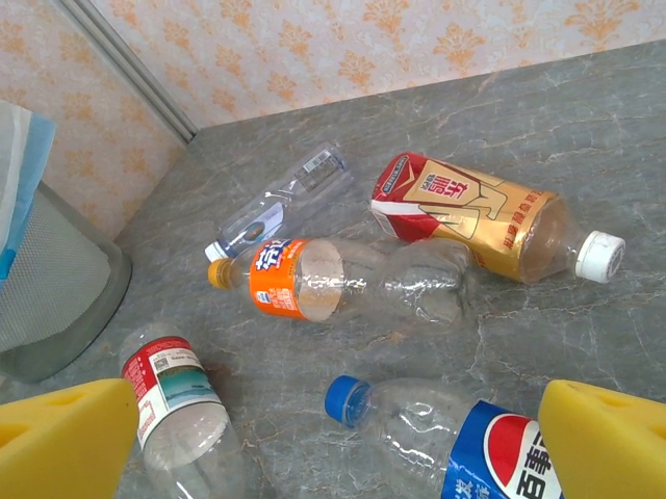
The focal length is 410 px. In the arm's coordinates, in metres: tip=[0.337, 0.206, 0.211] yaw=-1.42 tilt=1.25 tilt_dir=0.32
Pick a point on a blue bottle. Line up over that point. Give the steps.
Blue bottle: pixel (490, 457)
Going straight down, the gripper lands: below the image
Error right in the image ≈ 0.011 m
Error up in the image ≈ 0.021 m
Image right, in the arm's axes = (cos(yaw), sin(yaw)) = (cos(-1.42), sin(-1.42)) = (0.150, -0.989)
Image up, in the arm's axes = (-sin(yaw), cos(yaw)) = (0.989, 0.150)
Move = error right · image right + error up · image up = 0.011 · (0.150, -0.989) + 0.021 · (0.989, 0.150) = (0.022, -0.008) m
New position = tip + move = (0.337, 0.206) + (0.022, -0.008) = (0.359, 0.198) m
Distance to move = √(0.022² + (-0.008)²) = 0.023 m
Lined up before moving (within 0.02 m)? 0.023 ≥ 0.02, so no
